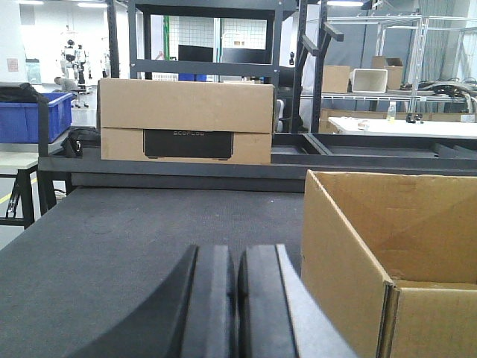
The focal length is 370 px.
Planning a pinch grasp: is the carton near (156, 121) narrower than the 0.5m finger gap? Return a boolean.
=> true
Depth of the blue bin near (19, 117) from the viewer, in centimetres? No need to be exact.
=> 137cm
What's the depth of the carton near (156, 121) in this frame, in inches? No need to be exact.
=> 38in
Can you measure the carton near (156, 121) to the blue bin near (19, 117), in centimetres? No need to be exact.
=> 71cm
